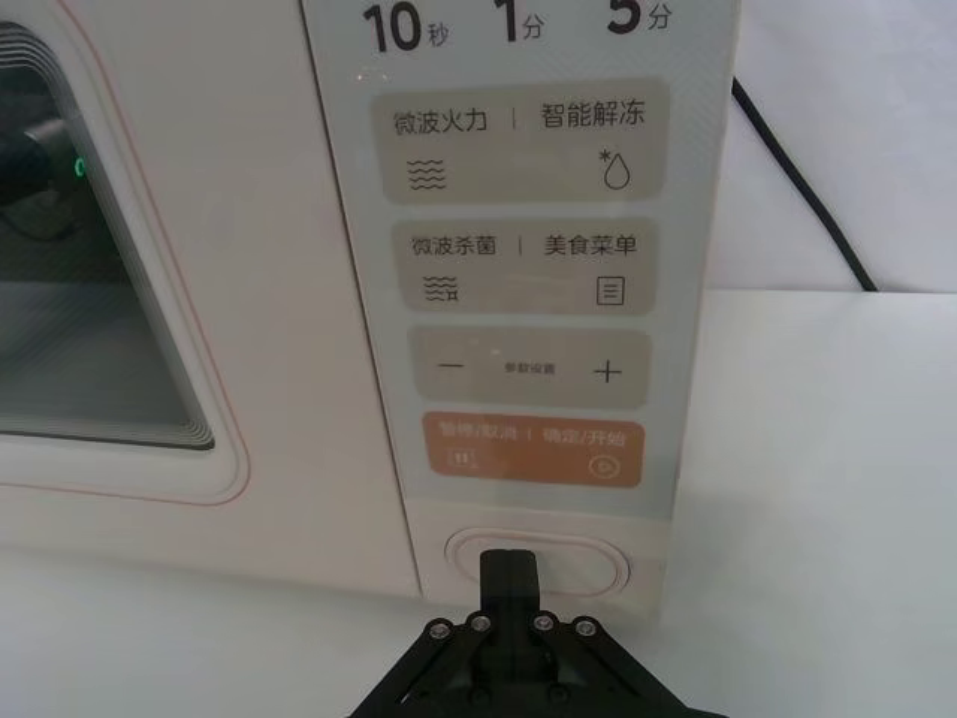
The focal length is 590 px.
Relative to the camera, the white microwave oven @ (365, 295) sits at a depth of 6 inches.
